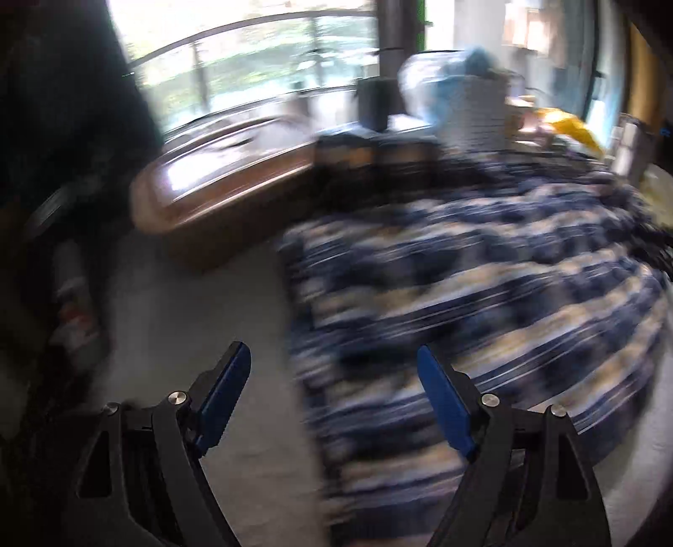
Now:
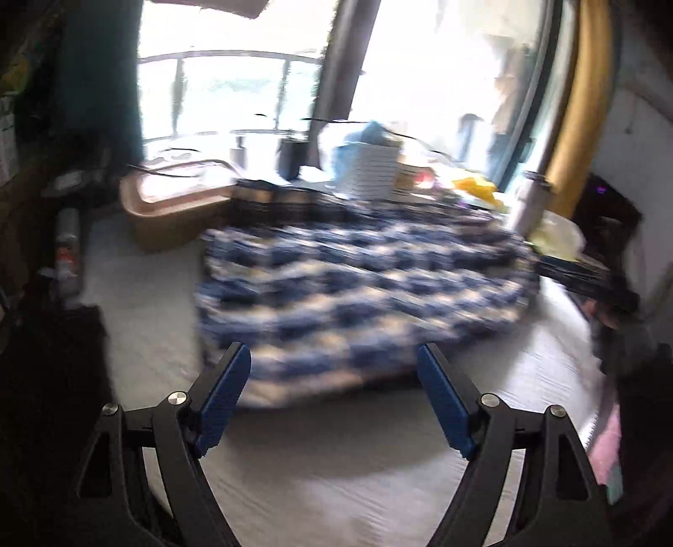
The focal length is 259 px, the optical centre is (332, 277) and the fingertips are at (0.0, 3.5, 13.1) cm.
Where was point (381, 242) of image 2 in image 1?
[535, 214]
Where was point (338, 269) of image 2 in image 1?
[514, 272]
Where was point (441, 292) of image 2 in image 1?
[612, 287]
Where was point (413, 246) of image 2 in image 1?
[567, 216]
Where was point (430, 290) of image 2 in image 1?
[604, 285]
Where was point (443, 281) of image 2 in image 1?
[610, 267]
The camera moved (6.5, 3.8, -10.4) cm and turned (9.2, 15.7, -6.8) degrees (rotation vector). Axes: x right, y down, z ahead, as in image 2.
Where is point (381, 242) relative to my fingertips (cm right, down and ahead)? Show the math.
Same point in image 1: (535, 214)
Lens distortion: too large to triangulate
Depth ≈ 32.3 cm
Right of the camera ≈ 6.3 cm
Down from the camera ≈ -4.4 cm
From the fingertips = (right, down, depth) - fingertips = (6.3, -4.4, 32.3) - (0.0, 3.5, 13.1) = (6.3, -7.9, 19.2) cm
Between the fingers? no
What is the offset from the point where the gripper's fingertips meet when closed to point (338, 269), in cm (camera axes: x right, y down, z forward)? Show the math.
Same point in image 1: (514, 272)
Lens distortion: too large to triangulate
Depth ≈ 26.2 cm
Right of the camera = (x - centre x) · depth / focal length = (338 - 332) · 26.2 / 259 = 0.6 cm
Down from the camera = (y - centre y) · depth / focal length = (269 - 277) · 26.2 / 259 = -0.8 cm
From the fingertips = (right, down, depth) - fingertips = (0.6, -0.8, 26.2) - (0.0, 3.5, 13.1) = (0.6, -4.3, 13.1) cm
Between the fingers? no
